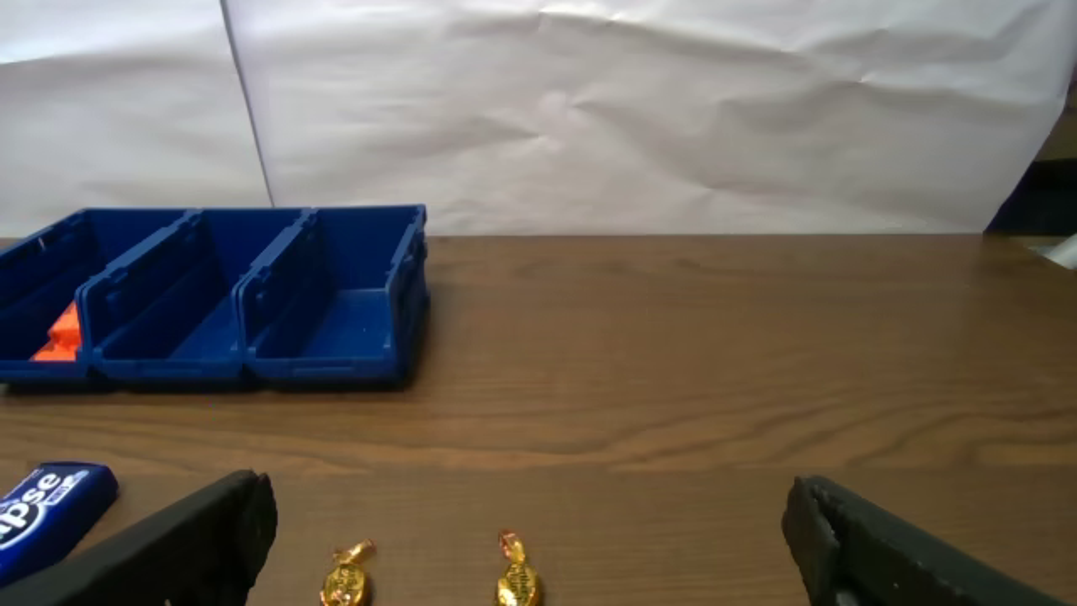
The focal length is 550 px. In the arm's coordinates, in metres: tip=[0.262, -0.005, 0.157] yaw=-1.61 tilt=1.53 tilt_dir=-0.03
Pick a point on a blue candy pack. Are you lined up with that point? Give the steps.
Blue candy pack: pixel (58, 502)
Going straight down, the gripper lands: below the image
Offset right in the image ≈ -0.242 m
Offset up in the image ≈ 0.110 m
Image right, in the arm's axes = (cos(yaw), sin(yaw)) = (cos(-1.61), sin(-1.61)) = (-0.039, -0.999)
Image up, in the arm's axes = (-sin(yaw), cos(yaw)) = (0.999, -0.039)
Move = offset right × image right + offset up × image up = -0.242 × (-0.039, -0.999) + 0.110 × (0.999, -0.039) = (0.119, 0.237) m
Target = tip + move = (0.262, -0.005) + (0.119, 0.237) = (0.381, 0.232) m
Distance to move = √(0.119² + 0.237²) = 0.265 m
Lined up (within 0.02 m)? 0.265 ≥ 0.02, so no
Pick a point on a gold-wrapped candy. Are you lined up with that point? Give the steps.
Gold-wrapped candy: pixel (517, 583)
Going straight down, the gripper lands: below the image
Offset right in the image ≈ -0.012 m
Offset up in the image ≈ 0.079 m
Image right, in the arm's axes = (cos(yaw), sin(yaw)) = (cos(-1.61), sin(-1.61)) = (-0.039, -0.999)
Image up, in the arm's axes = (-sin(yaw), cos(yaw)) = (0.999, -0.039)
Move = offset right × image right + offset up × image up = -0.012 × (-0.039, -0.999) + 0.079 × (0.999, -0.039) = (0.079, 0.009) m
Target = tip + move = (0.262, -0.005) + (0.079, 0.009) = (0.341, 0.004) m
Distance to move = √(0.079² + 0.009²) = 0.080 m
Lined up (within 0.02 m)? 0.080 ≥ 0.02, so no
